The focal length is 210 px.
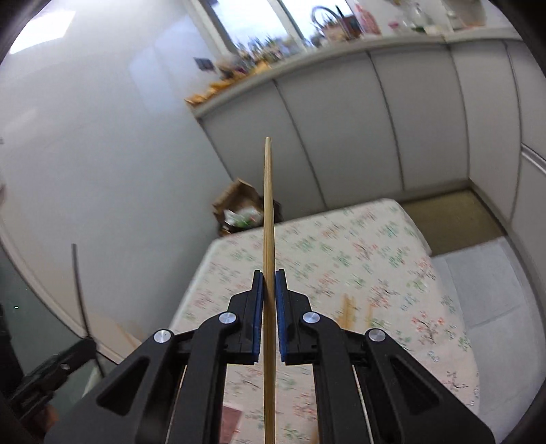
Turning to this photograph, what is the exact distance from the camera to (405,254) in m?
0.351

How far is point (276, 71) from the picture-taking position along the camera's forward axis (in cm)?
66.0

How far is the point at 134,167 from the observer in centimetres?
56.0

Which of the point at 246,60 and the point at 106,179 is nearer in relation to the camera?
the point at 106,179

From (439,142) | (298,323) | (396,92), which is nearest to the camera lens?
(298,323)

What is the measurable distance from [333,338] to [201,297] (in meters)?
0.496

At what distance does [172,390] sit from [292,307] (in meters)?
0.063

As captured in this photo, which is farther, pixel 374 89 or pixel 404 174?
pixel 404 174

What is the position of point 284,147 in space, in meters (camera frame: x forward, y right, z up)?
(0.880, 0.066, 0.347)

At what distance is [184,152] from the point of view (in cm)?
77.6

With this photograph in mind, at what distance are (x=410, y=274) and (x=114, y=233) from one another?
2.336 feet

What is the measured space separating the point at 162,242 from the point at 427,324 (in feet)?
2.370

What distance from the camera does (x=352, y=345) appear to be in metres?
0.067

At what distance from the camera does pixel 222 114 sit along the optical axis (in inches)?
33.09

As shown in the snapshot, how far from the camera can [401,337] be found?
0.241 m

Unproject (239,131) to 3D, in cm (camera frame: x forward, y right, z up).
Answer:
(87.8, -13.3, 42.7)

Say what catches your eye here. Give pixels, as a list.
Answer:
- black chopstick (78,287)
- wooden chopstick (269,205)

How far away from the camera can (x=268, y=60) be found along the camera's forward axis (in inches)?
42.34
